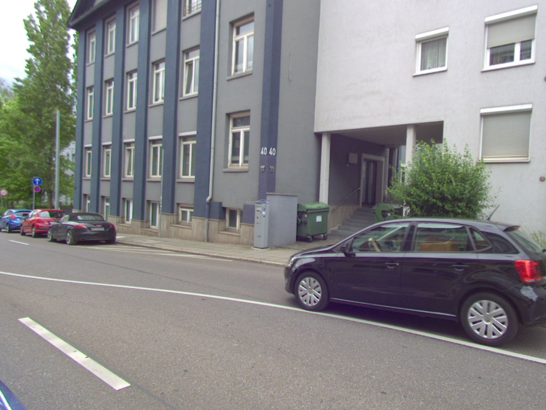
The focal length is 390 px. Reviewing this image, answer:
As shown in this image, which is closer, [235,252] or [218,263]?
[218,263]

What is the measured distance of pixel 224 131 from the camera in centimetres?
1636

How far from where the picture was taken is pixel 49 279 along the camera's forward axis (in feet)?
27.7

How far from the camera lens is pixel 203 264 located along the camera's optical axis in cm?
1133

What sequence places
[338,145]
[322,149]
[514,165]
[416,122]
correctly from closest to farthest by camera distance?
[514,165] → [416,122] → [322,149] → [338,145]

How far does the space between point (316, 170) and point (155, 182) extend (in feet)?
28.9

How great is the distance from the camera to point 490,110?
1111 centimetres

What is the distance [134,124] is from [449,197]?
18164 mm

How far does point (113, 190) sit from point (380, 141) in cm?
1566

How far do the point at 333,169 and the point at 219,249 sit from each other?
6.29m

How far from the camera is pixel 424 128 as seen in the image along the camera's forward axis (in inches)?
582

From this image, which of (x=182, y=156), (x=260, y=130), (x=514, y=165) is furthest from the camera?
(x=182, y=156)

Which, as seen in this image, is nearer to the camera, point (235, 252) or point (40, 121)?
point (235, 252)

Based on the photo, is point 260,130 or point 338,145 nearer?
point 260,130

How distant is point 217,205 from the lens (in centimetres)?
1642

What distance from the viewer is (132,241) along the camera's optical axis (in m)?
18.4

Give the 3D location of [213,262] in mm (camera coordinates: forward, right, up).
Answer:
(11621, -1728, -1650)

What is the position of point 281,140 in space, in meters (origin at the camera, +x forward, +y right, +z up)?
(14.84, 0.34, 2.41)

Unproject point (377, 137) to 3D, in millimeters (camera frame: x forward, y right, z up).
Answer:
(17415, 4794, 3024)

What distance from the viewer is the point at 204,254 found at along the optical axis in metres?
13.4

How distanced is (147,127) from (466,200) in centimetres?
1695

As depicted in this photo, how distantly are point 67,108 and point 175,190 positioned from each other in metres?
24.8

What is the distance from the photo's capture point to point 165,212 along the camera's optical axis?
765 inches
